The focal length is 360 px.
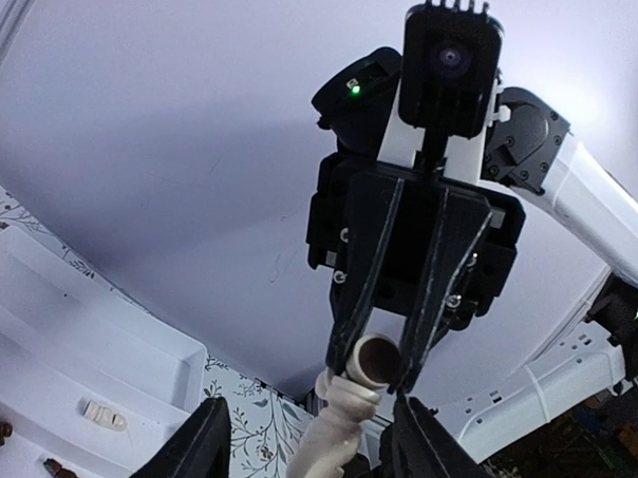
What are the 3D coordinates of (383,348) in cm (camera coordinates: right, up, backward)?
(1.9, -3.2, -10.0)

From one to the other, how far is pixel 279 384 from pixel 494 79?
0.52m

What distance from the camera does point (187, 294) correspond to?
47.5 centimetres

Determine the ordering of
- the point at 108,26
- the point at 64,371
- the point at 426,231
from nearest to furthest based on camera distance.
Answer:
the point at 426,231 → the point at 64,371 → the point at 108,26

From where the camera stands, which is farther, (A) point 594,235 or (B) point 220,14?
(B) point 220,14

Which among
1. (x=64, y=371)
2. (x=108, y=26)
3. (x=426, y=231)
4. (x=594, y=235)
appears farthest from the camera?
(x=108, y=26)

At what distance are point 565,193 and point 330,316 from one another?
13.98 inches

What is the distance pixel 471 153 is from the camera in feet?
0.51

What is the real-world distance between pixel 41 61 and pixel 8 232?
0.913 feet

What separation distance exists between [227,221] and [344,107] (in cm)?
27.1

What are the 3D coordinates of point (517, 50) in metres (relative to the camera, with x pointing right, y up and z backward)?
(0.273, 0.257, -0.395)

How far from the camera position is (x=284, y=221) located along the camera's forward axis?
17.84 inches

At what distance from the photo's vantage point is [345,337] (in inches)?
3.88

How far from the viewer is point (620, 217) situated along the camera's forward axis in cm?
21.9

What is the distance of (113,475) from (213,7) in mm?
500

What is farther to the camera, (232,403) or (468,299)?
(232,403)

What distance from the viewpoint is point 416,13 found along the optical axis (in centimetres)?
10.2

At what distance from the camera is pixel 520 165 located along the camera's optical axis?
20.9cm

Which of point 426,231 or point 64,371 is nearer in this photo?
point 426,231

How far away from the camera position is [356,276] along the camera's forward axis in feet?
0.37

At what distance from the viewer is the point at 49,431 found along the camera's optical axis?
7.12 inches

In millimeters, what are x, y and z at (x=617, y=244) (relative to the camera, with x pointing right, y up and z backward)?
(245, -6, -226)

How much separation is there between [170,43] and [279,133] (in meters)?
0.19
